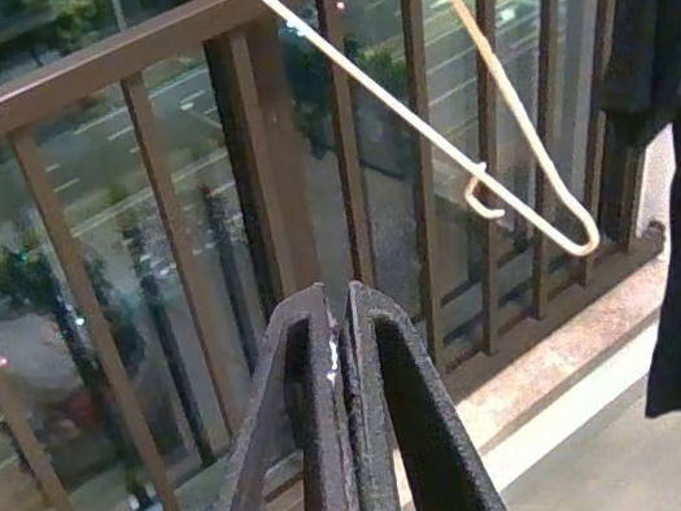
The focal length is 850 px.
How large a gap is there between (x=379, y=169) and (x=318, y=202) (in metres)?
0.10

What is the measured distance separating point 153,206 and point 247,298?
0.21 m

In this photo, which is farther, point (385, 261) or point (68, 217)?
point (385, 261)

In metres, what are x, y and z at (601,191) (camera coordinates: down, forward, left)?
(-0.115, 1.654, -0.482)

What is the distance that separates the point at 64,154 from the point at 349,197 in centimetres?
41.2

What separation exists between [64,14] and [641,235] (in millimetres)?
1302

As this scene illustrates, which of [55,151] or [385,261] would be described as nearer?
[55,151]

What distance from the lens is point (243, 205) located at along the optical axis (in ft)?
3.51

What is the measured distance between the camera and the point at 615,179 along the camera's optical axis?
163.9cm

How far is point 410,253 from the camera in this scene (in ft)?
4.25

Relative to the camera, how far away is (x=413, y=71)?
1132mm

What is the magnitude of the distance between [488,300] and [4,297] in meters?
0.83

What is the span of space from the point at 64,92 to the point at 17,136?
64mm

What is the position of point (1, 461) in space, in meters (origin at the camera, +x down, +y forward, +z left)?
(0.247, 0.972, 0.408)

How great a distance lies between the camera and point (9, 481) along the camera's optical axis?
99.2 centimetres

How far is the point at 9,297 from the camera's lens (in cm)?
90.1

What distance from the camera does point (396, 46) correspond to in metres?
1.11

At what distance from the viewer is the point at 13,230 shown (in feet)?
2.87

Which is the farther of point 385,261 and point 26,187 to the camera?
point 385,261

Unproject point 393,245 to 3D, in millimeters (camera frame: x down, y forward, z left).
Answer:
(-12, 1266, -76)

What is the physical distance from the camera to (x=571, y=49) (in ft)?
4.51
